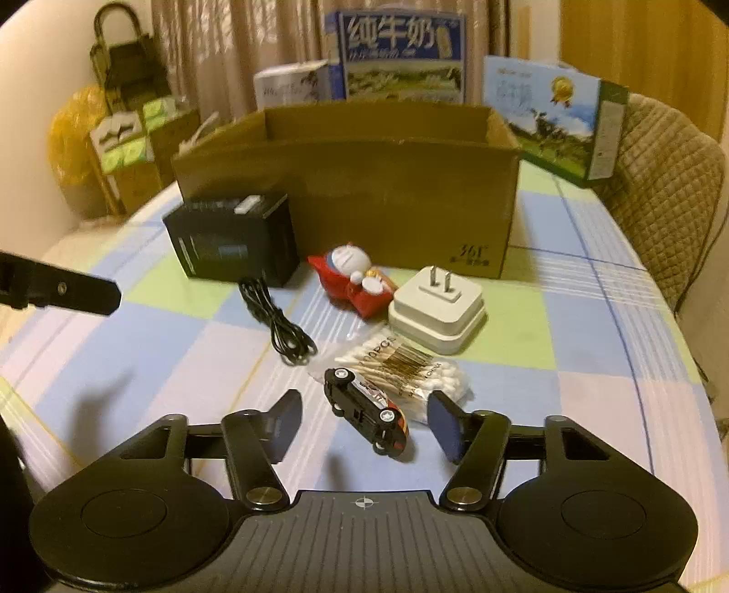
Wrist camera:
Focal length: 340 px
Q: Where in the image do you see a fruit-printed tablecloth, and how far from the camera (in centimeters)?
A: I can't see the fruit-printed tablecloth here.
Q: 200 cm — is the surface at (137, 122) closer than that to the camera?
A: Yes.
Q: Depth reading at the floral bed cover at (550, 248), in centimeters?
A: I can't find the floral bed cover in this picture.
